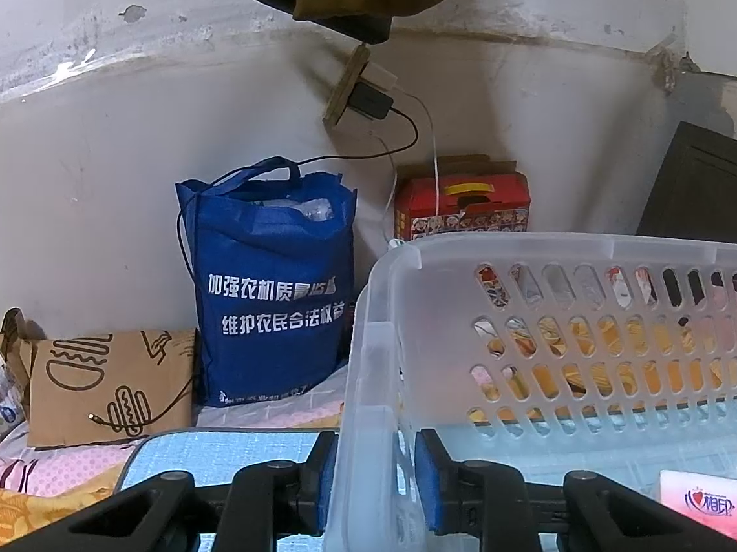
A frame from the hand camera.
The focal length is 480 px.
Moving the white tissue pack the least distance sideways to touch a side border, which border, left or right, would it touch?
right
If the image were rotated by two quarter turns, would the translucent plastic basket @ column 620, row 257 sit on the right or left?
left
If you stood where the camera is, facing the same way, which way, right or left, would you turn your head to look straight at the white tissue pack?
right
